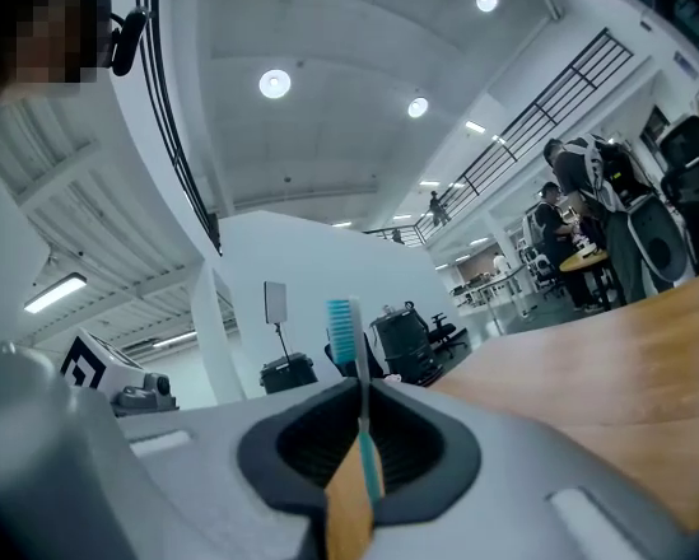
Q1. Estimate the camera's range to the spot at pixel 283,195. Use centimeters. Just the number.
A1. 618.2

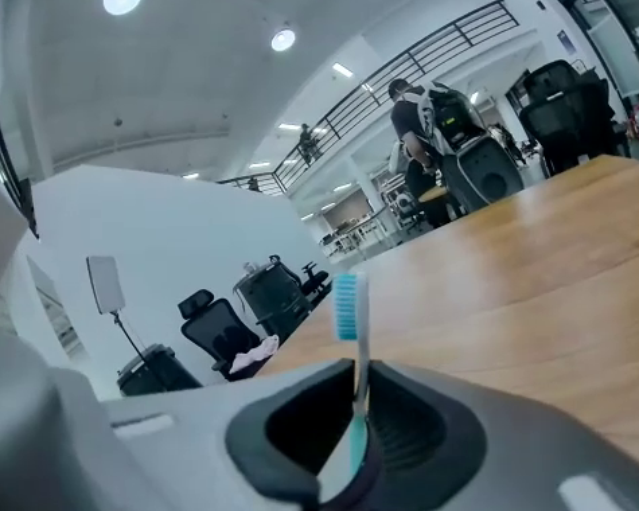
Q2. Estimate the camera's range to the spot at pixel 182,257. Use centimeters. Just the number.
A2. 243.8

